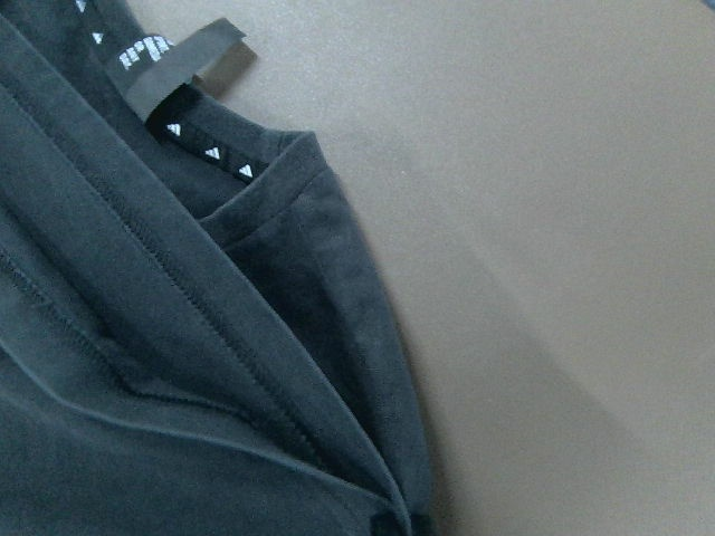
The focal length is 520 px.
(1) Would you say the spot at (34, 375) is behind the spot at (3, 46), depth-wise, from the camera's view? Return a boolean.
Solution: false
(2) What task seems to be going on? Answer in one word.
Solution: Folding
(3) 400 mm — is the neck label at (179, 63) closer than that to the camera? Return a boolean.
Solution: true
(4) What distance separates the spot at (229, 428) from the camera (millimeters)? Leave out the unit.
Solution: 190
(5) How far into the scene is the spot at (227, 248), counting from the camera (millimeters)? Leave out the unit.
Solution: 216
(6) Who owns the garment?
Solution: I can't tell who owns it from the photo.
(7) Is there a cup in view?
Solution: No, there is no cup in view.
